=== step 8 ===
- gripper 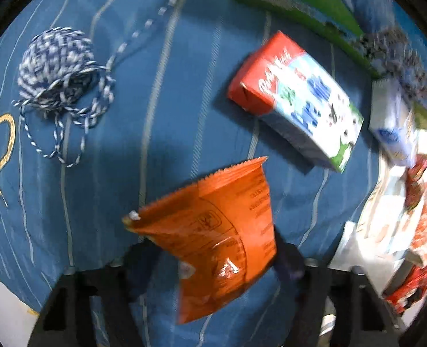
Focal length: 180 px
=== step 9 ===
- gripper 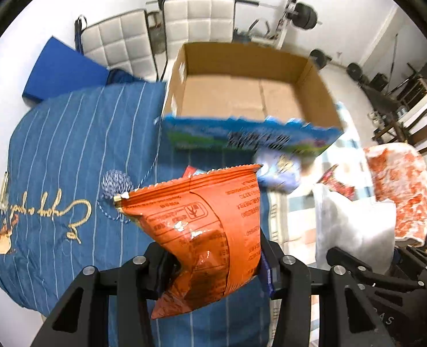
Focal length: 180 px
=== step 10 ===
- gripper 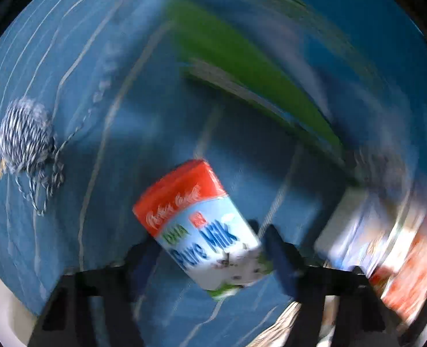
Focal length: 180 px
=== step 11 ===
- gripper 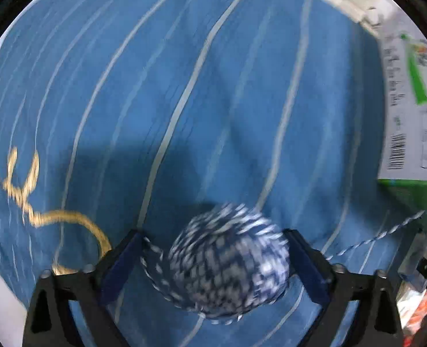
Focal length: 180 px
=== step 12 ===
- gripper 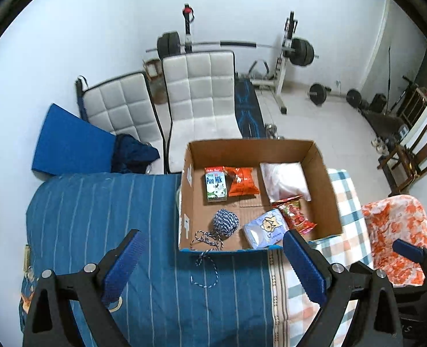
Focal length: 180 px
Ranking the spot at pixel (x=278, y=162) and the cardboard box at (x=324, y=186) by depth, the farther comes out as the spot at pixel (x=278, y=162).
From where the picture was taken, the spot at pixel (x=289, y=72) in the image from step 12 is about 73.0 inches away.
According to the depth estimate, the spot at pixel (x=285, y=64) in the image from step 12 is 60.4 inches from the camera.
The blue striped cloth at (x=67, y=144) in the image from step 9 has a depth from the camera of 13.3 inches.
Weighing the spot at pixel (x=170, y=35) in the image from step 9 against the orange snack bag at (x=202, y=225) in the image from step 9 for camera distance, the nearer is the orange snack bag at (x=202, y=225) in the image from step 9.
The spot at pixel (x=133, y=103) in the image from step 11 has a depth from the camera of 4.2 inches.
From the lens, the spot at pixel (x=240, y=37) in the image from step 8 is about 3.4 inches away.
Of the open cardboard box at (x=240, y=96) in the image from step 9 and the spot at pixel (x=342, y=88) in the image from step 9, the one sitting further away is the spot at pixel (x=342, y=88) in the image from step 9.
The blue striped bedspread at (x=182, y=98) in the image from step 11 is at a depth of 4.3 inches.
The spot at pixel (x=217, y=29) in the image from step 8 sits 3.2 inches from the camera.
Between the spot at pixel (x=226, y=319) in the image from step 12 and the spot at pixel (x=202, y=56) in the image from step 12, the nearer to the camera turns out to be the spot at pixel (x=226, y=319) in the image from step 12.
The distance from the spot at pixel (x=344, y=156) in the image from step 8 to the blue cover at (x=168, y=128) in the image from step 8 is 4.1 inches.
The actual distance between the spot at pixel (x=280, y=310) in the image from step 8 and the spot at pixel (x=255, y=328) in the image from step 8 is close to 1.5 inches.
